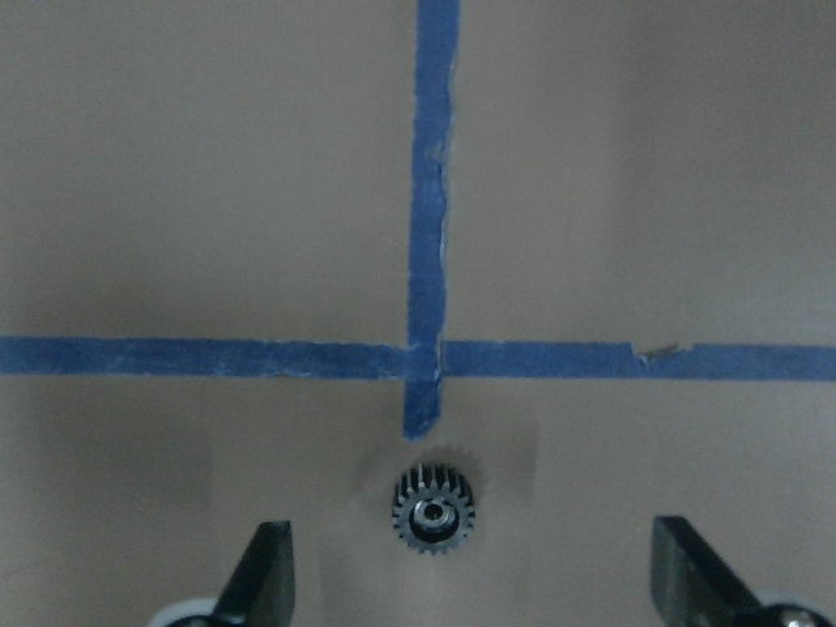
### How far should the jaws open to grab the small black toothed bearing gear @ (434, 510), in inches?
Around 0.9 in, I'd say.

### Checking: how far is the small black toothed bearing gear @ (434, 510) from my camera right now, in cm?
About 16.3 cm.

